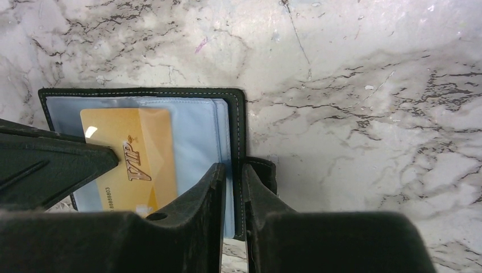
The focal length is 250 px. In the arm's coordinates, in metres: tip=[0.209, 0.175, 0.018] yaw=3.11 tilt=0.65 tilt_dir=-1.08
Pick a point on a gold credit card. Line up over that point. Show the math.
Gold credit card: at (137, 190)
Going straight down, the gripper lands at: (237, 164)
Error right in the picture: about -0.071 m
Error up in the picture: about -0.024 m
Picture right, in the arm's axes = (cos(yaw), sin(yaw)) = (cos(3.11), sin(3.11)) = (-1.000, 0.032)
Picture up, in the arm's axes = (-sin(yaw), cos(yaw)) = (-0.032, -1.000)
Move = error right * picture right + error up * picture up = -0.071 * (-1.000, 0.032) + (-0.024) * (-0.032, -1.000) = (0.072, 0.022) m
New position = tip + move = (0.209, 0.175) + (0.072, 0.022) = (0.281, 0.197) m
Length of the move = sqrt(0.072^2 + 0.022^2) = 0.075 m
Lined up before the move (within 0.02 m)? 0.075 >= 0.02, so no
